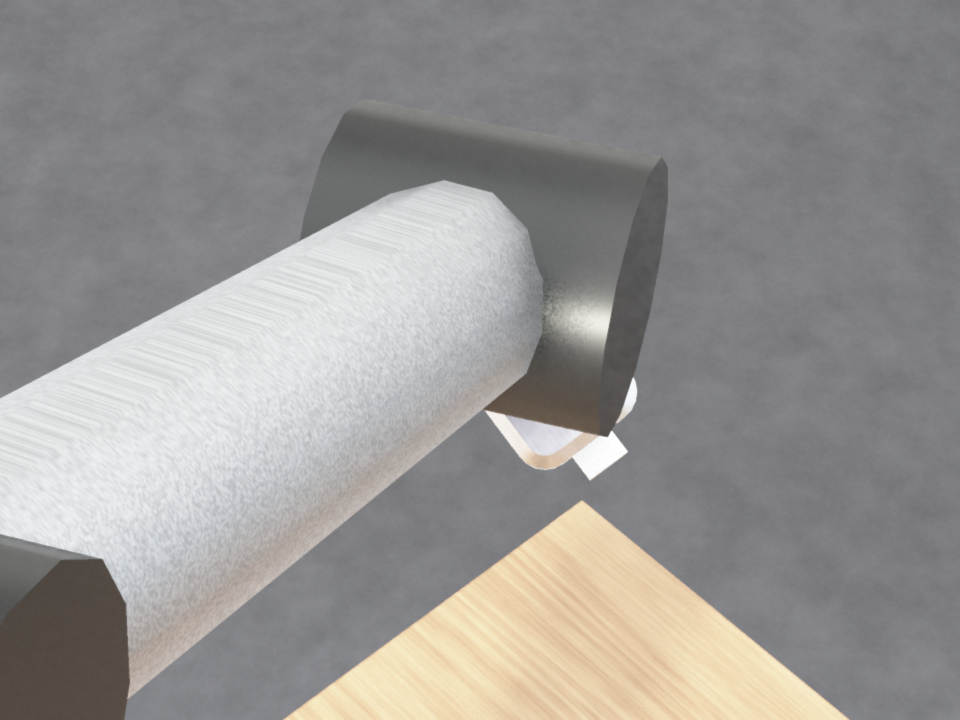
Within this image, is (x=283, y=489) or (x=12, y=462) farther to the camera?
(x=283, y=489)

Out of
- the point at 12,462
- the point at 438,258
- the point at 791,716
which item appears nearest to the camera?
the point at 12,462

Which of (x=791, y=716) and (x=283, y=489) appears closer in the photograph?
(x=283, y=489)

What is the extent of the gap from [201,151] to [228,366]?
2321mm

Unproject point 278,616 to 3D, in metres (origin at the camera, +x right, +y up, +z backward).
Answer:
(-0.206, -0.263, -2.239)

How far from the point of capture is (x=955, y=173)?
105.96 inches

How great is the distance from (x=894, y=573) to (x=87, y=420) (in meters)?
1.955

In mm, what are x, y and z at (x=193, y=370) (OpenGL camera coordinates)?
(-56, -2, -427)

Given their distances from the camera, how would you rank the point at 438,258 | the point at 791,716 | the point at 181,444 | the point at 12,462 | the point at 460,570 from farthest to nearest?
the point at 460,570 > the point at 791,716 > the point at 438,258 > the point at 181,444 > the point at 12,462

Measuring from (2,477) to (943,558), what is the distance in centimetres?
200.9

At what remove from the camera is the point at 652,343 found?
2.498 metres

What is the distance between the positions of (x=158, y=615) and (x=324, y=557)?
191.2 cm

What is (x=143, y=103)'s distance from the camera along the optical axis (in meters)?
2.785

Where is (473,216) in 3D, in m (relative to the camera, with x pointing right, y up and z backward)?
(-0.002, 0.036, -0.553)

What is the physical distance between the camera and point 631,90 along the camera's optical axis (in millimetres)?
2800

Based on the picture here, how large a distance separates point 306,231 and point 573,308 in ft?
0.243

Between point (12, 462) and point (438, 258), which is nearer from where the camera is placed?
point (12, 462)

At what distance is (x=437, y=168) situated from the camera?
0.577 metres

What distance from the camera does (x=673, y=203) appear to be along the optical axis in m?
2.656

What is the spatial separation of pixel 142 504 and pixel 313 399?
0.068 m

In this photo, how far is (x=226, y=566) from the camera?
411mm

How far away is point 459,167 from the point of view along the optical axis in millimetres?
577

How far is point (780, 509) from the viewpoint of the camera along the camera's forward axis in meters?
2.332
